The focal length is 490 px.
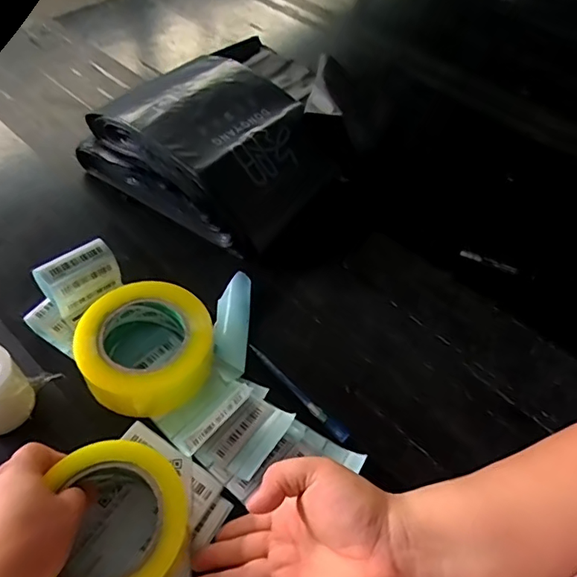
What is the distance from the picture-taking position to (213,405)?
18.67 inches

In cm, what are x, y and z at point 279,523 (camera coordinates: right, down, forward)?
(-0.6, 17.1, 35.8)

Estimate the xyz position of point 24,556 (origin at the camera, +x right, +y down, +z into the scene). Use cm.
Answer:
(-15.0, 15.3, 27.9)

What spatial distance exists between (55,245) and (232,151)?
23.6cm

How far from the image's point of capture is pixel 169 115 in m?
0.597

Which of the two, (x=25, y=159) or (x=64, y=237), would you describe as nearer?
(x=64, y=237)

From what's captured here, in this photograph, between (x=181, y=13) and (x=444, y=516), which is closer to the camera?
(x=444, y=516)

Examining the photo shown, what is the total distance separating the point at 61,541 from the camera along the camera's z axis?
11.95 inches

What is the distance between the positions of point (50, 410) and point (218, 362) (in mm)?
161

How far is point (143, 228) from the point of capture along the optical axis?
1.982ft

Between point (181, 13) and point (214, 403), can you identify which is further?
point (181, 13)

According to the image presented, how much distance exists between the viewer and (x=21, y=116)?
29.22 inches

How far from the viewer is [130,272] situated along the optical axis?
1.844 feet

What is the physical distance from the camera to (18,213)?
24.50 inches

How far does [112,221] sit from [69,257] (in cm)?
11.9

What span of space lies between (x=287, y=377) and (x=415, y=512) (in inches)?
8.32

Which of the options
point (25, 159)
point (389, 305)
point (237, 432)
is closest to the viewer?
point (237, 432)

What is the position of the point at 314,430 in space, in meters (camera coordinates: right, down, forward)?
(0.025, 0.134, 0.465)

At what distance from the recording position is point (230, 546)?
37.3 cm

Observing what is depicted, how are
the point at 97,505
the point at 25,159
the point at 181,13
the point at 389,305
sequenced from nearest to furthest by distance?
the point at 97,505 → the point at 389,305 → the point at 25,159 → the point at 181,13

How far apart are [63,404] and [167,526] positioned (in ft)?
0.570

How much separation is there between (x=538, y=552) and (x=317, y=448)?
0.208 meters

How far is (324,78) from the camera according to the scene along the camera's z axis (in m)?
0.702
